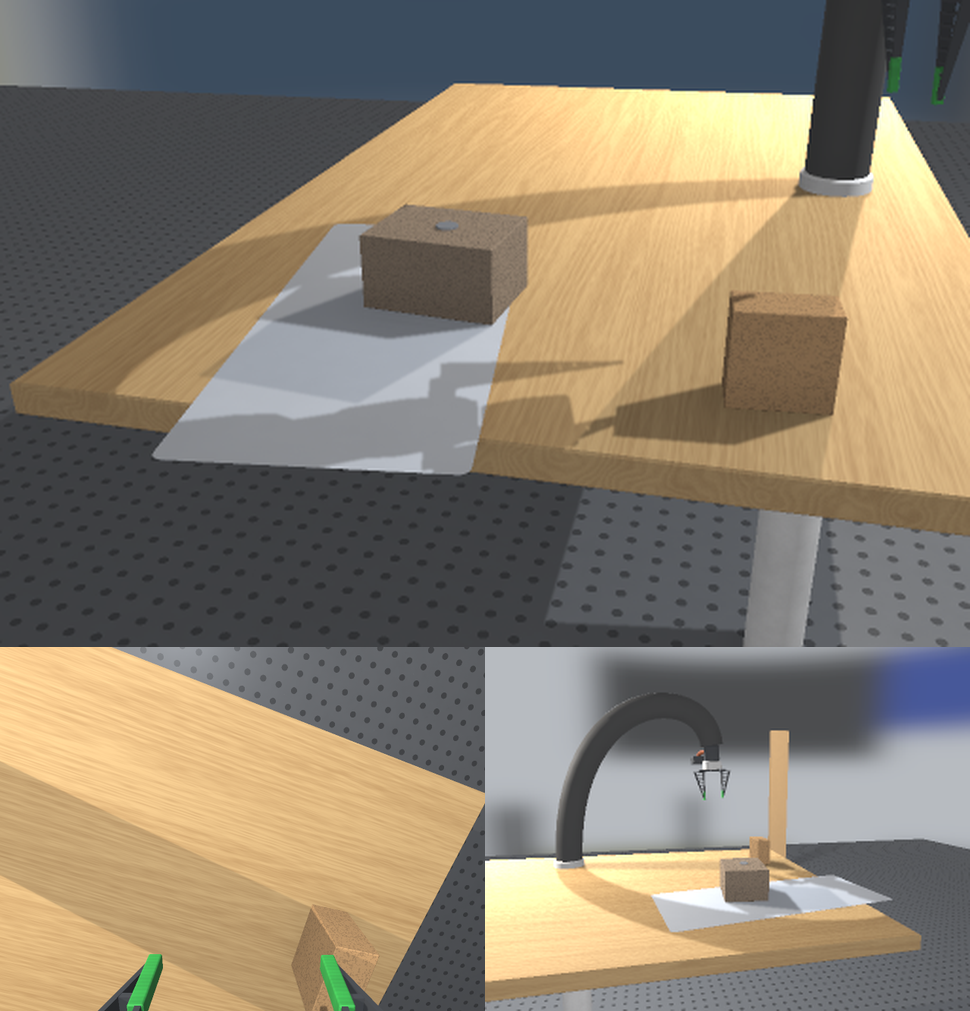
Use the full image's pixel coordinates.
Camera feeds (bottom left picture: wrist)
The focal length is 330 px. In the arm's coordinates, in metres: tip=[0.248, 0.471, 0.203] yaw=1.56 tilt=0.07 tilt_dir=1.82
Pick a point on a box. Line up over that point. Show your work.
Box: at (337, 941)
Going straight down, the gripper lands at: (229, 832)
Offset right in the image ≈ 0.094 m
Offset up in the image ≈ -0.083 m
Image right, in the arm's axes = (cos(yaw), sin(yaw)) = (cos(1.56), sin(1.56)) = (0.011, 1.000)
Image up, in the arm's axes = (-sin(yaw), cos(yaw)) = (-1.000, 0.011)
Move = offset right * image right + offset up * image up = 0.094 * (0.011, 1.000) + (-0.083) * (-1.000, 0.011) = (0.084, 0.093) m
Target = tip + move = (0.248, 0.471) + (0.084, 0.093) = (0.332, 0.564) m
Distance to move = sqrt(0.084^2 + 0.093^2) = 0.125 m
Lined up before moving (within 0.02 m)? 0.125 >= 0.02, so no
